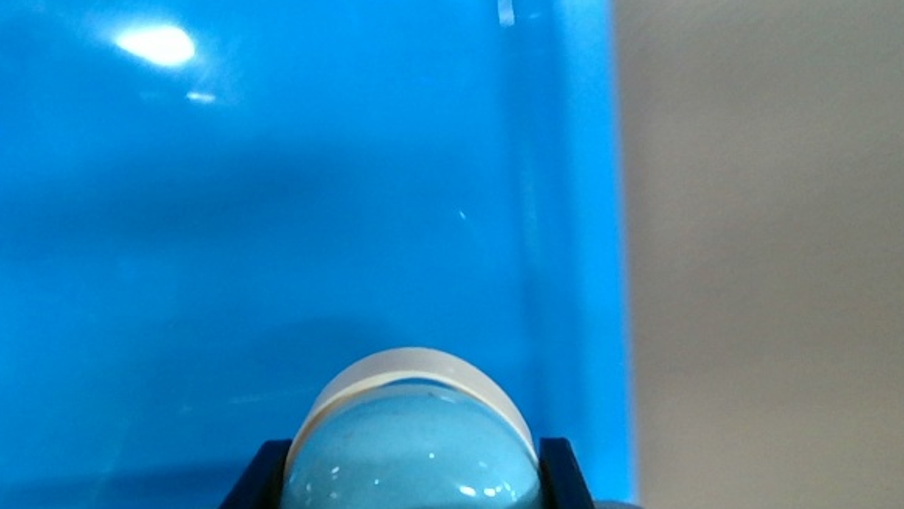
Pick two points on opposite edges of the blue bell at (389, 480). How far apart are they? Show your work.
Real size ≈ 5.5 cm
Endpoints: (283, 480), (540, 480)
Size in pixels = 540 − 283 = 257 px
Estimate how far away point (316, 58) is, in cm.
19.0
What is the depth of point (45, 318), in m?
0.217
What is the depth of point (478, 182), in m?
0.202
